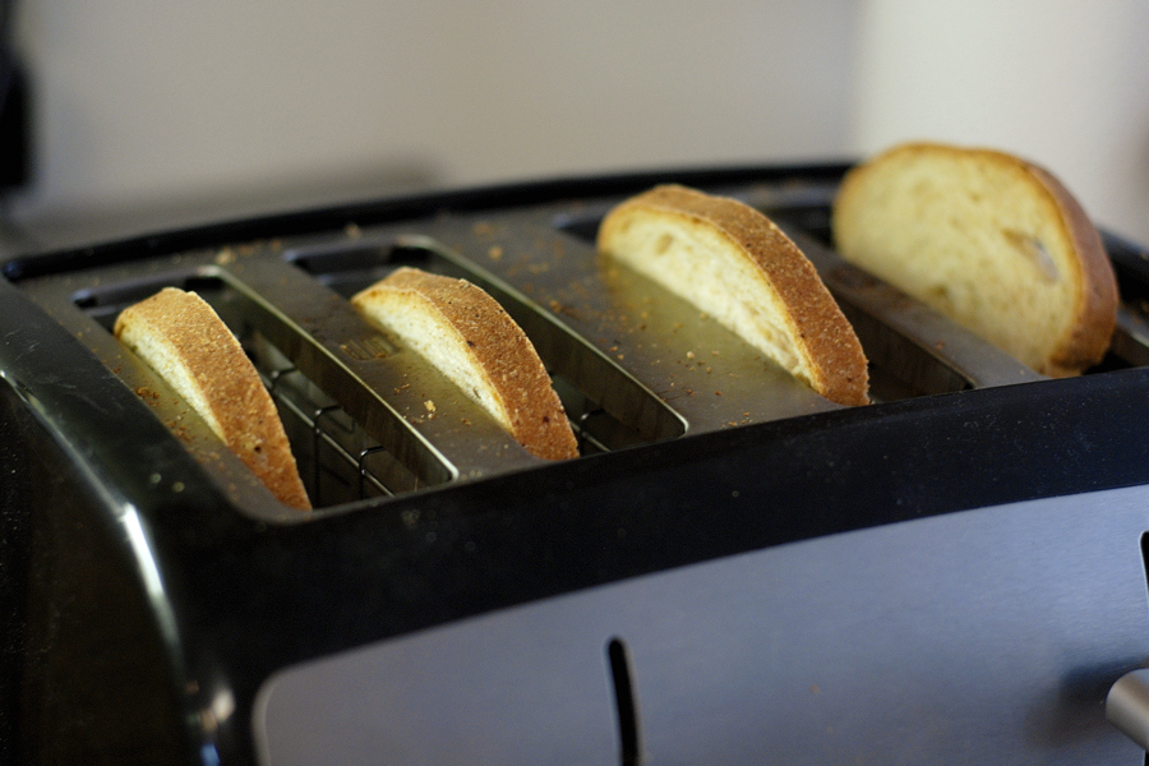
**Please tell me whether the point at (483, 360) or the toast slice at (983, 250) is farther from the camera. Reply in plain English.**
Looking at the point at (483, 360) and the toast slice at (983, 250), the one further back is the toast slice at (983, 250).

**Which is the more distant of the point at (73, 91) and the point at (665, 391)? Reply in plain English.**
Between the point at (73, 91) and the point at (665, 391), the object deeper in the scene is the point at (73, 91).

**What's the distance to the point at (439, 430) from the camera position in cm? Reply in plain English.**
Along the camera's viewing axis, the point at (439, 430) is 37.9 centimetres out.

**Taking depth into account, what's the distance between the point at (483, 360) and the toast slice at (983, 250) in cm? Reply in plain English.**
In the real scene, the point at (483, 360) and the toast slice at (983, 250) are separated by 16.9 centimetres, point to point.

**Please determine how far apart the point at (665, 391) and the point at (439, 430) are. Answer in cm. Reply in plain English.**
The point at (665, 391) and the point at (439, 430) sit about 5.5 centimetres from each other.

